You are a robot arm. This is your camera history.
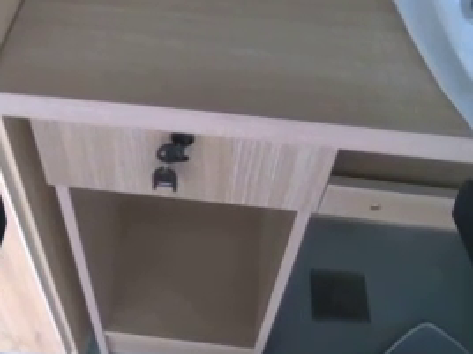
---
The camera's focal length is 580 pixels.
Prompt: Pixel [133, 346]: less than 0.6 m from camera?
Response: No

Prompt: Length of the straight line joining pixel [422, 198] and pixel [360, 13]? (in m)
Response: Around 0.188 m

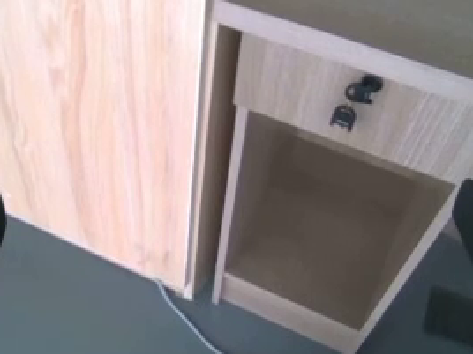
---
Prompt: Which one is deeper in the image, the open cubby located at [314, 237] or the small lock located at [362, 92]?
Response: The open cubby

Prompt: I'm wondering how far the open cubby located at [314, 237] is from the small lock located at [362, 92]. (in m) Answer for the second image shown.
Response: Around 0.530 m

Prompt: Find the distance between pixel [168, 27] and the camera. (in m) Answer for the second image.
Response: Around 0.619 m

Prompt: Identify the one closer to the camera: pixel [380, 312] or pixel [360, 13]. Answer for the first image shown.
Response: Pixel [360, 13]

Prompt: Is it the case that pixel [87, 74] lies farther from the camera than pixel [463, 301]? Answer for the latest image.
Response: No

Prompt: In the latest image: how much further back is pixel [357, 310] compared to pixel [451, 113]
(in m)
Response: Around 0.408 m

